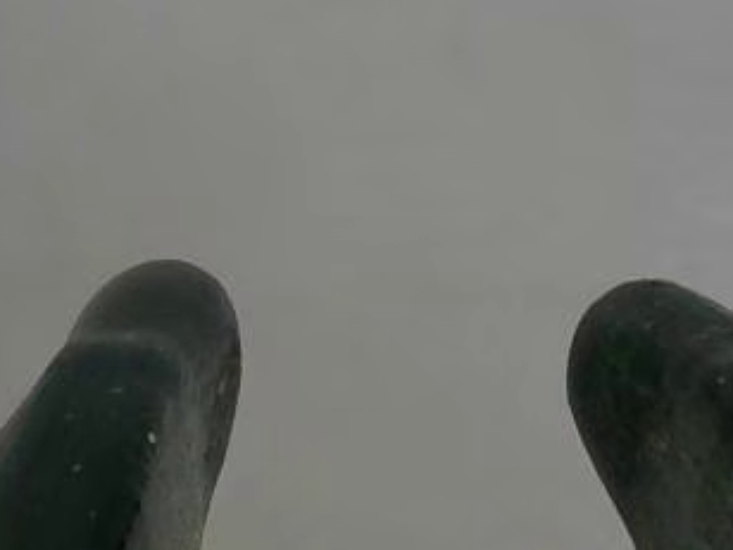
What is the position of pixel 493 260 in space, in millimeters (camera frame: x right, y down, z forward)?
(41, -5, 314)

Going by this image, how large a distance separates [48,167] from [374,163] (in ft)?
0.503

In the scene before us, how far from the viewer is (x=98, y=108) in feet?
1.191

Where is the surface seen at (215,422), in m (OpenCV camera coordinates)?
(-0.015, 0.014, 0.094)

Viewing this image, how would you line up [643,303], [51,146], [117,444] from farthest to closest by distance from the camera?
[51,146] > [643,303] > [117,444]

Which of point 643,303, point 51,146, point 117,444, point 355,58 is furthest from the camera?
point 51,146

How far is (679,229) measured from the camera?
11.04 inches

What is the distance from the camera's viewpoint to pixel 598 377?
0.099m

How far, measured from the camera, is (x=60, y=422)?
68 mm

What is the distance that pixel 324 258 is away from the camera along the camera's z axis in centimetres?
34.7

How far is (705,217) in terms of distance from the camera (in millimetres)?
275

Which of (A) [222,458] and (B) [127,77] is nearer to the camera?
(A) [222,458]

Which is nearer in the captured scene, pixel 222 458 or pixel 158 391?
pixel 158 391

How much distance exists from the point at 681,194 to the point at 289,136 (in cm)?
12.9

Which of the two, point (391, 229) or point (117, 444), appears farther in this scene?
point (391, 229)

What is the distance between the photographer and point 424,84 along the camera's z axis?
0.967 feet

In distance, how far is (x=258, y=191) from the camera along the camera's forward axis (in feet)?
1.138

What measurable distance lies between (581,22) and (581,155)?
40 millimetres

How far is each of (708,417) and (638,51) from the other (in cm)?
20.2

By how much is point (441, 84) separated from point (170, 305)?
214mm

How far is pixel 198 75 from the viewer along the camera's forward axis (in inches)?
13.10

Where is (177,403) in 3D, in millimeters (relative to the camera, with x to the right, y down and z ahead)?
(-15, 10, 75)
